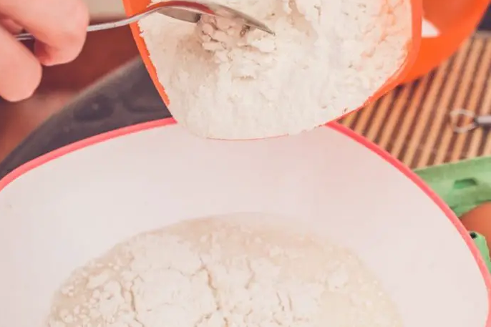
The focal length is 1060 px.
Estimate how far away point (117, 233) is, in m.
0.60
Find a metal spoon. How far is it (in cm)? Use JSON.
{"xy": [176, 13], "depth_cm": 53.7}
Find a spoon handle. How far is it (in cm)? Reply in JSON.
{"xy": [91, 26], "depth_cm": 48.5}
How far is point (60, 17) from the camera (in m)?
0.46
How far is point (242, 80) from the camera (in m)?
0.53
